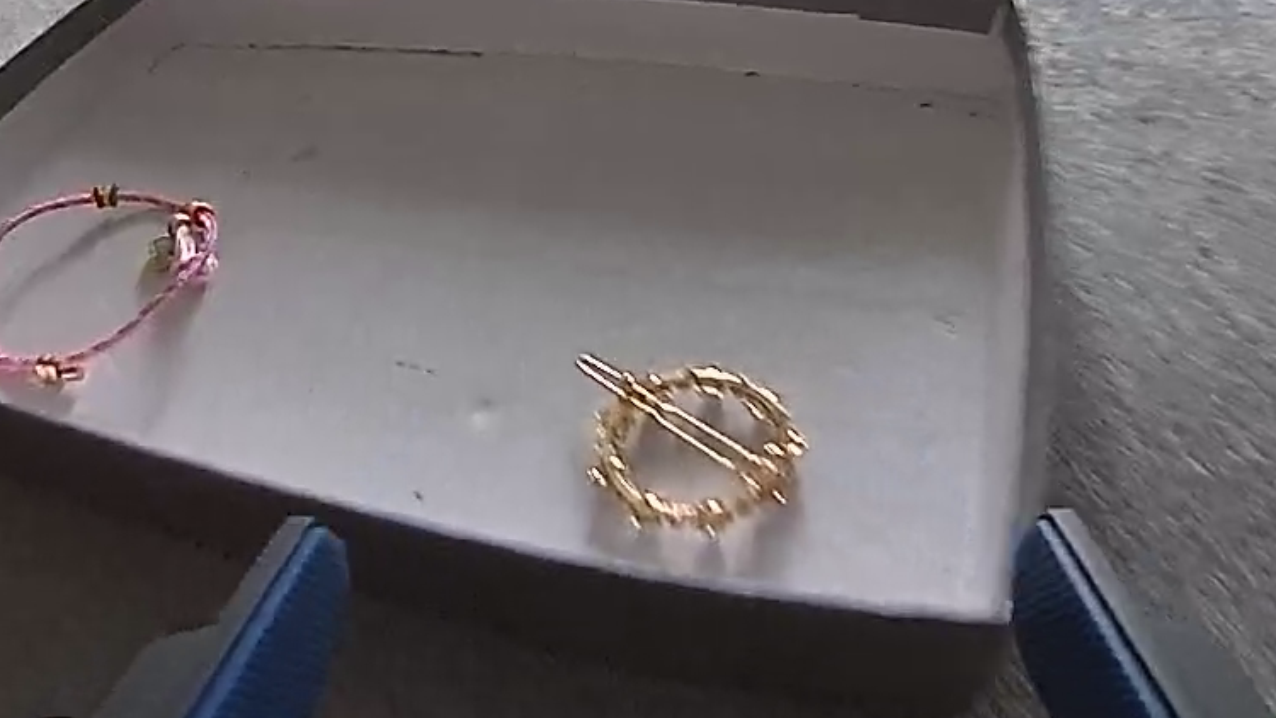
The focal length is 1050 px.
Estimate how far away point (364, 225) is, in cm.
26.4
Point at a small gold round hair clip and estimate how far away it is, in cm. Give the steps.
Pixel: (686, 398)
Edge pixels: (596, 442), (798, 458)
Size in pixels = √((798 - 596)² + (458 - 442)²) = 203 px
True size ≈ 3.9 cm
Depth = focal length · true size / size in pixels = 1050 · 3.9 / 203 = 20.2 cm
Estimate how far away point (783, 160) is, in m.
0.273
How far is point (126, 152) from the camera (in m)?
0.298
